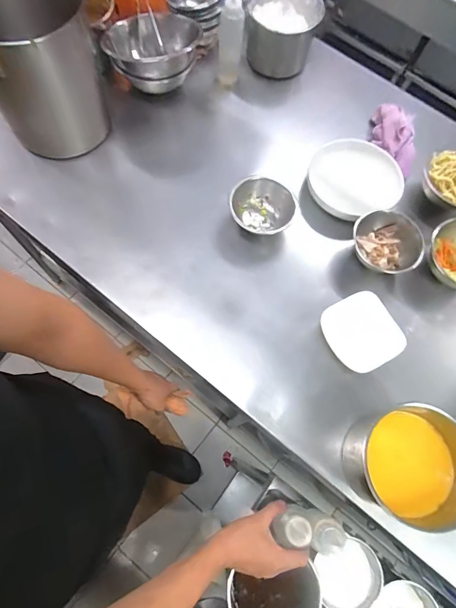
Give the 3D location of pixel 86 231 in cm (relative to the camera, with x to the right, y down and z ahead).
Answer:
(-32.8, -16.4, 79.7)

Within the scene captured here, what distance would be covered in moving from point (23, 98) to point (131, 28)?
0.38 m

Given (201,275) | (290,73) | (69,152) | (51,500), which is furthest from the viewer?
(290,73)

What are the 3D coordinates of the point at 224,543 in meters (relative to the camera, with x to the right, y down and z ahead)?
(-0.004, 0.345, 0.453)

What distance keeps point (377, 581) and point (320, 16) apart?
1256 millimetres

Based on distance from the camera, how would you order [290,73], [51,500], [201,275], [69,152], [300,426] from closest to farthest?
[51,500] → [300,426] → [201,275] → [69,152] → [290,73]

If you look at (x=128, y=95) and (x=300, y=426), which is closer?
(x=300, y=426)

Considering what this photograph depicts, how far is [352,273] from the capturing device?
0.79 metres

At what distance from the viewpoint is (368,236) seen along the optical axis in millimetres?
784

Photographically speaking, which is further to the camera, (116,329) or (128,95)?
(128,95)

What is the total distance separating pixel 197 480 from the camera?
1.35 metres

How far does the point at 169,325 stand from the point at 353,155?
1.991 ft

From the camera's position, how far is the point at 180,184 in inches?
34.04

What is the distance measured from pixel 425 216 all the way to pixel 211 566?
92.9 cm

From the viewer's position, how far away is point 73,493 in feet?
1.78

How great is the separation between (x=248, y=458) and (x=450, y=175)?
117.5 centimetres

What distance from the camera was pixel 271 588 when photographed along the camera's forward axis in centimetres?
54.5

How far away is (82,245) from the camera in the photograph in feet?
2.56

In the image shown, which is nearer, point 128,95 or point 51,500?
point 51,500

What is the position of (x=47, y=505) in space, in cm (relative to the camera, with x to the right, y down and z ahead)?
(-29.9, 33.5, 52.1)

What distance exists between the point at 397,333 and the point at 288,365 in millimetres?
228

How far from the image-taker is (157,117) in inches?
36.25

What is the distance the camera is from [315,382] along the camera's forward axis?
0.69 metres
